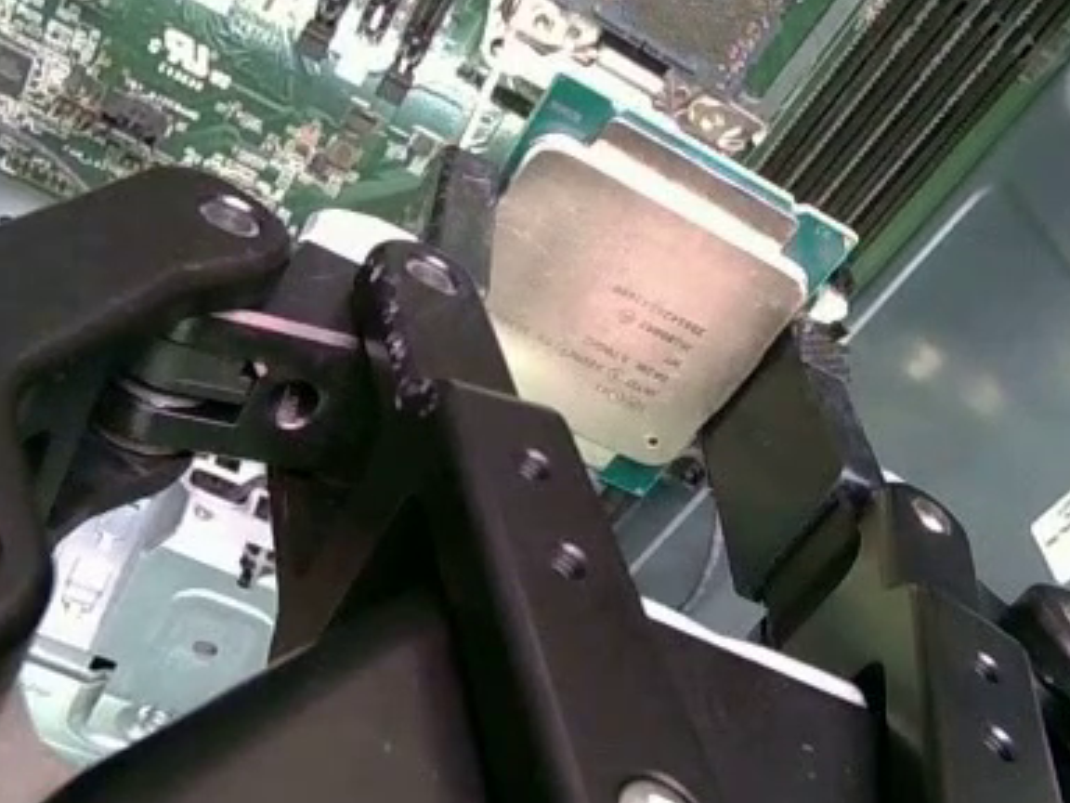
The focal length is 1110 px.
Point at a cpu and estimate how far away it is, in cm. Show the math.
Pixel: (642, 316)
Edge pixels: (494, 209), (754, 366)
Apparent size = √((754 − 494)² + (366 − 209)²) = 304 px
Physical size ≈ 4.2 cm
Distance = focal length × physical size ÷ apparent size = 1110 × 4.2 ÷ 304 = 15.3 cm
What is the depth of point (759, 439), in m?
0.15
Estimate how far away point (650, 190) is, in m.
0.14
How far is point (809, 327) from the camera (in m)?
0.15
